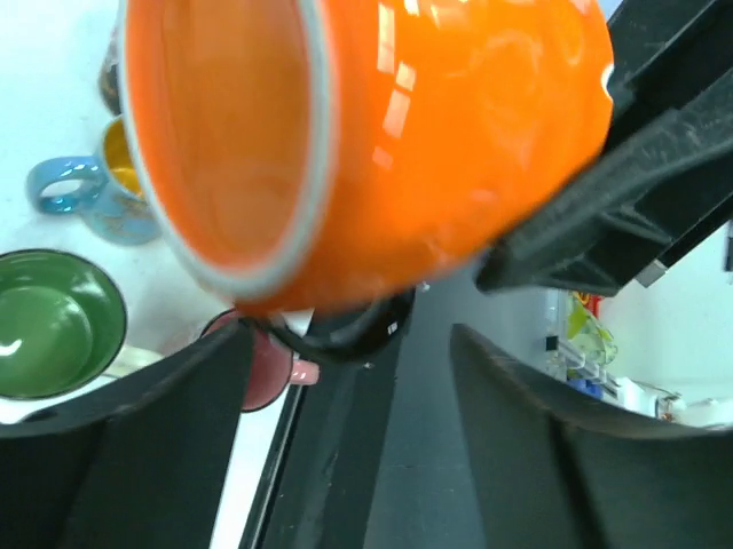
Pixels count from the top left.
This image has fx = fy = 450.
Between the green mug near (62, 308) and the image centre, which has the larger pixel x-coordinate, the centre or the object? the centre
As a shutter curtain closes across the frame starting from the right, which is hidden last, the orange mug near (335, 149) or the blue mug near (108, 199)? the blue mug
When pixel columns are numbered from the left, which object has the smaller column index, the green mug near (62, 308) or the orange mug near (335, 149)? the green mug
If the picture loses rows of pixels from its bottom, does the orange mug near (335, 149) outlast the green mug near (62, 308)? yes
